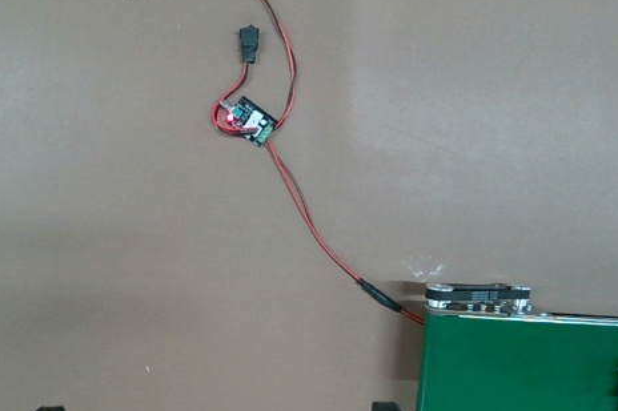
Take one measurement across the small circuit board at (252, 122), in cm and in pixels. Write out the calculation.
True span: about 5.1 cm
Endpoints: (232, 106), (269, 135)
Span in pixels = sqrt((269 - 232)^2 + (135 - 106)^2) = 47 px
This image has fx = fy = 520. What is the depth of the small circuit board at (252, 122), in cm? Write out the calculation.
Distance from the camera = focal length * true span / span in pixels = 520 * 5.1 / 47 = 56.4 cm
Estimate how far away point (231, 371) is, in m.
0.605
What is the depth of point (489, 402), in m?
0.536
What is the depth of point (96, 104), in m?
0.573
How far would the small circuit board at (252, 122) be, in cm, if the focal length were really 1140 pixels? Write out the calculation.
Distance from the camera = focal length * true span / span in pixels = 1140 * 5.1 / 47 = 123.7 cm
